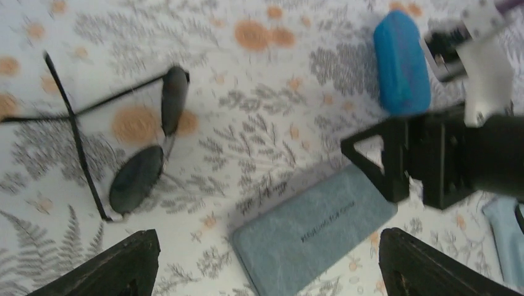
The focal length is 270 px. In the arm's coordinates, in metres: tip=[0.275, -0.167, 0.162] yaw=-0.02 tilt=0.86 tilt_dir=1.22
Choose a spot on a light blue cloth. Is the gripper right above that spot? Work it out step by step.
Light blue cloth: at (499, 209)
Where the gripper would land: (206, 246)
Error right in the picture ≈ 0.385 m
Error up in the picture ≈ 0.046 m
Picture right, in the arm's axes = (cos(yaw), sin(yaw)) = (cos(-0.02), sin(-0.02)) = (1.000, -0.020)
Picture up, in the arm's axes = (-sin(yaw), cos(yaw)) = (0.020, 1.000)
Move = error right * picture right + error up * picture up = 0.385 * (1.000, -0.020) + 0.046 * (0.020, 1.000) = (0.386, 0.038) m
Goal = tip + move = (0.275, -0.167) + (0.386, 0.038) = (0.661, -0.129) m
Length of the move = sqrt(0.386^2 + 0.038^2) = 0.388 m
Lined up (within 0.02 m)? 0.388 >= 0.02, so no
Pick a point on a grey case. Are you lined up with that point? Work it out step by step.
Grey case: at (290, 243)
Where the gripper would land: (206, 246)
Error right in the picture ≈ 0.063 m
Error up in the picture ≈ 0.002 m
Picture right, in the arm's axes = (cos(yaw), sin(yaw)) = (cos(-0.02), sin(-0.02)) = (1.000, -0.020)
Picture up, in the arm's axes = (-sin(yaw), cos(yaw)) = (0.020, 1.000)
Move = error right * picture right + error up * picture up = 0.063 * (1.000, -0.020) + 0.002 * (0.020, 1.000) = (0.063, 0.001) m
Goal = tip + move = (0.275, -0.167) + (0.063, 0.001) = (0.338, -0.166) m
Length of the move = sqrt(0.063^2 + 0.001^2) = 0.063 m
Lined up (within 0.02 m)? 0.063 >= 0.02, so no
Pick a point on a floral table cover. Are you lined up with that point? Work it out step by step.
Floral table cover: at (275, 55)
Where the gripper would land: (206, 246)
Error right in the picture ≈ 0.068 m
Error up in the picture ≈ 0.217 m
Picture right, in the arm's axes = (cos(yaw), sin(yaw)) = (cos(-0.02), sin(-0.02)) = (1.000, -0.020)
Picture up, in the arm's axes = (-sin(yaw), cos(yaw)) = (0.020, 1.000)
Move = error right * picture right + error up * picture up = 0.068 * (1.000, -0.020) + 0.217 * (0.020, 1.000) = (0.072, 0.216) m
Goal = tip + move = (0.275, -0.167) + (0.072, 0.216) = (0.347, 0.049) m
Length of the move = sqrt(0.072^2 + 0.216^2) = 0.228 m
Lined up (within 0.02 m)? 0.228 >= 0.02, so no
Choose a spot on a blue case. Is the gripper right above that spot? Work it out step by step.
Blue case: at (401, 58)
Where the gripper would land: (206, 246)
Error right in the picture ≈ 0.227 m
Error up in the picture ≈ 0.228 m
Picture right, in the arm's axes = (cos(yaw), sin(yaw)) = (cos(-0.02), sin(-0.02)) = (1.000, -0.020)
Picture up, in the arm's axes = (-sin(yaw), cos(yaw)) = (0.020, 1.000)
Move = error right * picture right + error up * picture up = 0.227 * (1.000, -0.020) + 0.228 * (0.020, 1.000) = (0.232, 0.223) m
Goal = tip + move = (0.275, -0.167) + (0.232, 0.223) = (0.507, 0.056) m
Length of the move = sqrt(0.232^2 + 0.223^2) = 0.322 m
Lined up (within 0.02 m)? 0.322 >= 0.02, so no
